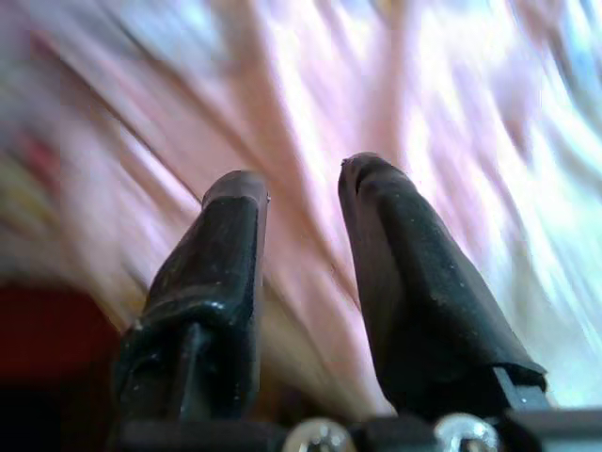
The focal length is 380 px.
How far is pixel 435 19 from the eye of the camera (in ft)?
0.916

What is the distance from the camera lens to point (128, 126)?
0.280 metres

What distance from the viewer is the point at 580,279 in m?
0.277

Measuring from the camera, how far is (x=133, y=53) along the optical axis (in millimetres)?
267

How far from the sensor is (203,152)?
280mm

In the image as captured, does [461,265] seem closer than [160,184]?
Yes

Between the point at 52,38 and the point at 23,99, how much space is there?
2.58 inches

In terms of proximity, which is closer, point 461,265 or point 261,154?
point 461,265

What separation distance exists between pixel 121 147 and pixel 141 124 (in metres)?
0.023

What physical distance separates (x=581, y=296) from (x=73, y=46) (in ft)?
1.346

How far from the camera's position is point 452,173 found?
0.273 m

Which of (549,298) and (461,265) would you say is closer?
(461,265)

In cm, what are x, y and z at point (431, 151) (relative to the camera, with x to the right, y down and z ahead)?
(9.7, -5.2, 27.1)

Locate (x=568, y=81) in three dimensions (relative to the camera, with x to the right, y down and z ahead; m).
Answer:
(0.231, -0.121, 0.315)

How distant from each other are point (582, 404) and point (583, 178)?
0.169 metres

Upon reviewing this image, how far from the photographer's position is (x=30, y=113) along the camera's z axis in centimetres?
29.5

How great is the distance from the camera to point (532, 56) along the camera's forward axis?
0.280 m

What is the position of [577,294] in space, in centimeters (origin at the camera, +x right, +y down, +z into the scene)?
(20.8, 5.3, 27.5)

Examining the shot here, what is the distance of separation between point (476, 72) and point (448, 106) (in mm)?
36

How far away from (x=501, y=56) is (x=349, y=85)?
120 mm

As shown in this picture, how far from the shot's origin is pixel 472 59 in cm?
27.8
